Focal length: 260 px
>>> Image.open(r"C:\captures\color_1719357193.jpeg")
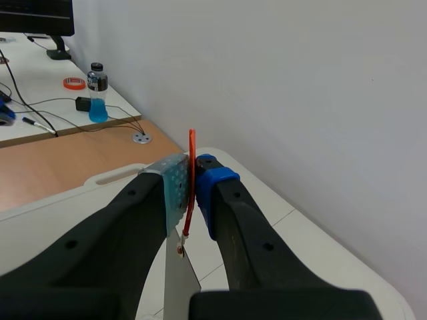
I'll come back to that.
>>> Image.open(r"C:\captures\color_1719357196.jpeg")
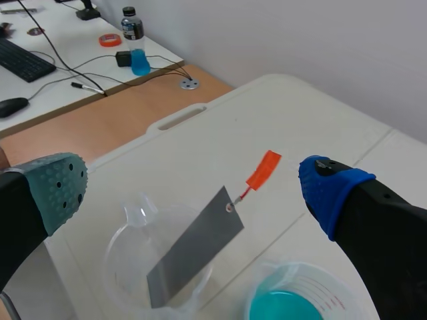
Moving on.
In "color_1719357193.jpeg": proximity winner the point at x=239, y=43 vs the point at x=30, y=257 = the point at x=30, y=257
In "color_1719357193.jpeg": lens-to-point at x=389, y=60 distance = 48.2 cm
